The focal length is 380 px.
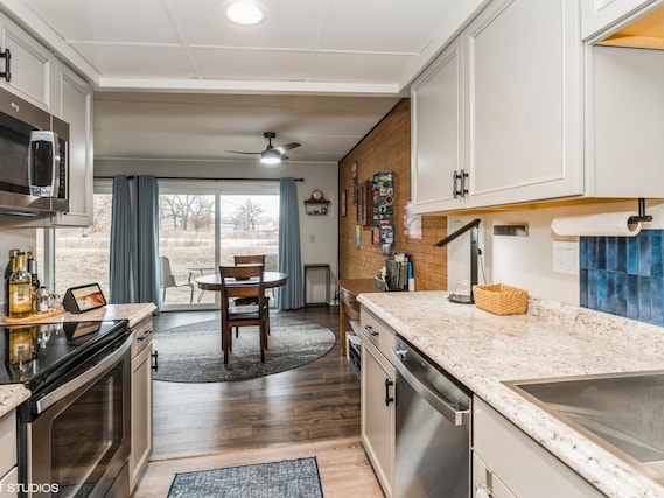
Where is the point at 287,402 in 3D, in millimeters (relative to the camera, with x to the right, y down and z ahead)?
(-331, 1151, 2873)

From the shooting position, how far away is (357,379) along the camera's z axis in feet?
10.7

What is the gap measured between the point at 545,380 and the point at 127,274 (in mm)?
5922

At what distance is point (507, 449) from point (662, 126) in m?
1.04

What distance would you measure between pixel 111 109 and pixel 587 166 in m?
3.96

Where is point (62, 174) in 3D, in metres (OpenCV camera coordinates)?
(-1.25, -0.35, 1.80)

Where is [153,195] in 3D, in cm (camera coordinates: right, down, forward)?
(-264, -80, 572)

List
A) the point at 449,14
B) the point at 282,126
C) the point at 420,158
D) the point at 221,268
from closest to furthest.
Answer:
the point at 449,14
the point at 420,158
the point at 221,268
the point at 282,126

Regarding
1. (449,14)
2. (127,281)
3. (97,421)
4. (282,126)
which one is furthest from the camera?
(127,281)

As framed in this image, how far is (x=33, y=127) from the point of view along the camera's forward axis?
163cm

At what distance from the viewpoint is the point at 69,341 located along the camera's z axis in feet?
4.78

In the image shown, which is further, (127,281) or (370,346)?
(127,281)

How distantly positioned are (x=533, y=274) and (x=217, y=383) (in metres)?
2.61

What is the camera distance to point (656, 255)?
47.5 inches

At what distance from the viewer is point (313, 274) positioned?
6.39 metres

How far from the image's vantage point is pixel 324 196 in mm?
6330

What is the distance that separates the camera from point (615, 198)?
121cm

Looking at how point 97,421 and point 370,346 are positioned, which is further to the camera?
point 370,346

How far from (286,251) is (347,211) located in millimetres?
1193

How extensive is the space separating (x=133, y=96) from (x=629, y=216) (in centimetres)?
359

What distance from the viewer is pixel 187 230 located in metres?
6.03

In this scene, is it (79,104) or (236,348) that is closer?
(79,104)

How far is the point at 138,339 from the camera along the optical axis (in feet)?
6.31
